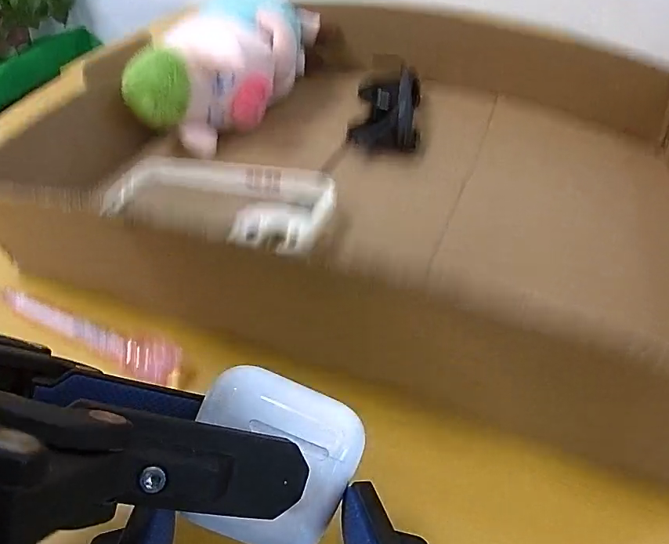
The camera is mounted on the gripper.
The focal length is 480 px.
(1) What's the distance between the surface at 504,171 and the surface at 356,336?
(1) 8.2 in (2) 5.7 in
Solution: (1)
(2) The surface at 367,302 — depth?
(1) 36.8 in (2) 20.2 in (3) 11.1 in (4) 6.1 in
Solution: (4)
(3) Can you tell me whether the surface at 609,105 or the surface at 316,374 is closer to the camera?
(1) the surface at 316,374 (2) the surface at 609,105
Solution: (1)
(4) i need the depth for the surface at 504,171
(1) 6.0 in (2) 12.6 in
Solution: (2)
